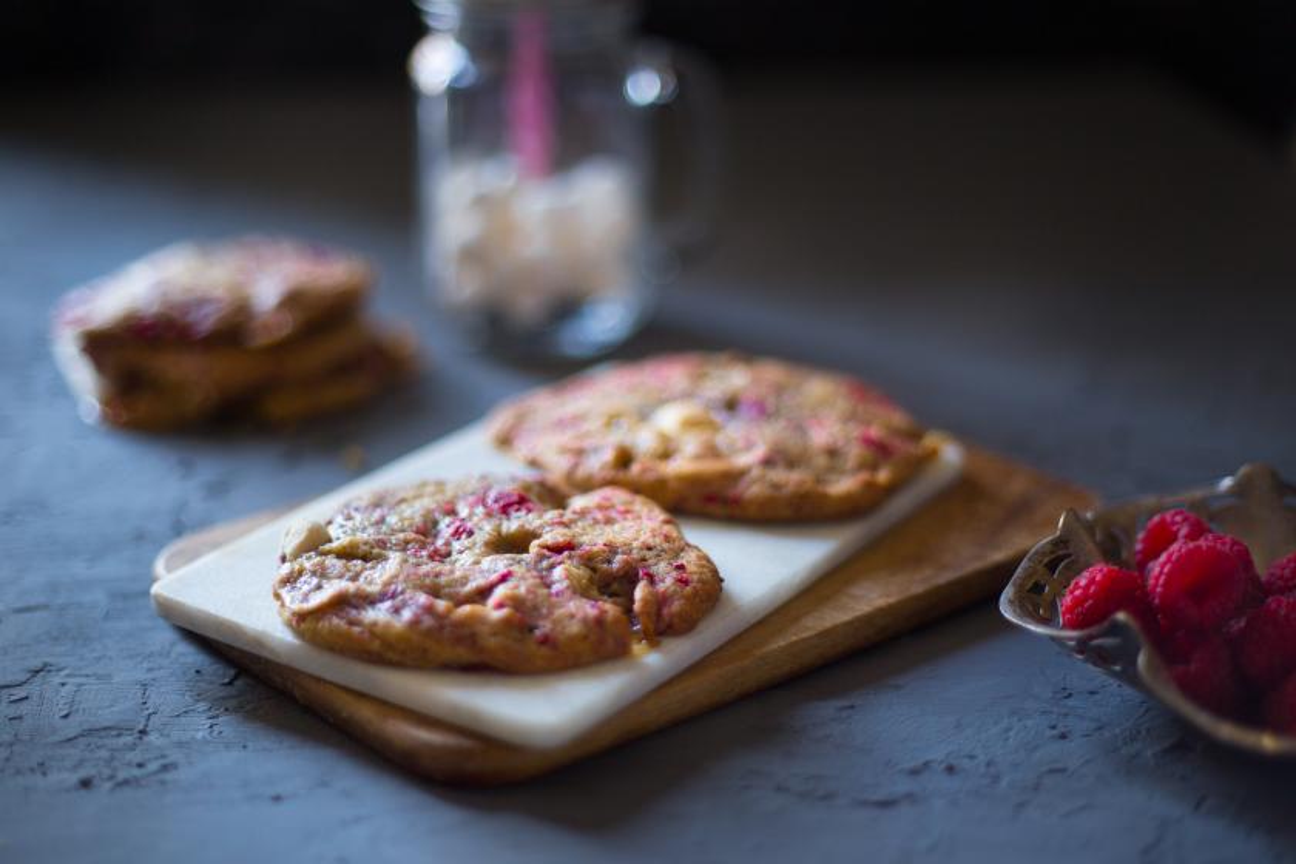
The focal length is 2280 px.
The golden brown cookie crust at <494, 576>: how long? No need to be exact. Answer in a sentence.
The real-world length of the golden brown cookie crust at <494, 576> comes to approximately 4 inches.
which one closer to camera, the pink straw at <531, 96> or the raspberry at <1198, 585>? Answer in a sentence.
Of the pink straw at <531, 96> and the raspberry at <1198, 585>, nearest the camera position is the raspberry.
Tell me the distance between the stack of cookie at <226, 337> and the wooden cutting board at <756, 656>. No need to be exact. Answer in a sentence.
distance from the stack of cookie at <226, 337> to the wooden cutting board at <756, 656> is roughly 8 inches
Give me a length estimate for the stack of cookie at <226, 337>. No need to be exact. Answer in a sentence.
The estimate for the length of the stack of cookie at <226, 337> is 4 inches.
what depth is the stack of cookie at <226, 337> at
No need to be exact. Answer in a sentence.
From the viewpoint of this photo, the stack of cookie at <226, 337> is 25 inches away.
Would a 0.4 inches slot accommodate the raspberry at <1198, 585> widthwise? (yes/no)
no
